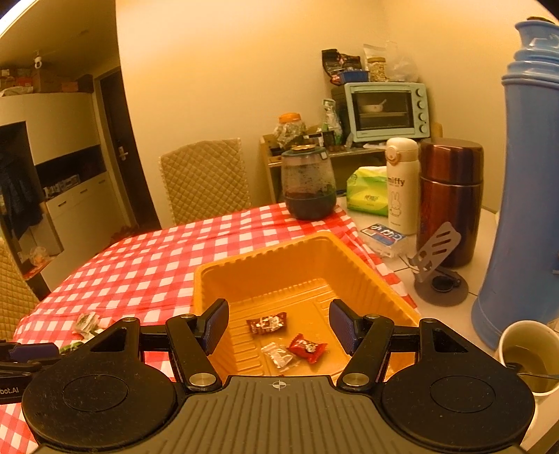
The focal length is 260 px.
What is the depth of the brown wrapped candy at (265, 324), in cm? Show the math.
Physical size ~ 4.8 cm
Endpoints: (249, 328), (286, 320)
Size in pixels = sqrt((286 - 249)**2 + (328 - 320)**2) = 38 px
Depth = focal length * physical size / size in pixels = 260 * 4.8 / 38 = 32.8 cm
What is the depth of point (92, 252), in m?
2.252
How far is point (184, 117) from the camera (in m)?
1.296
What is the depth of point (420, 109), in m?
1.052
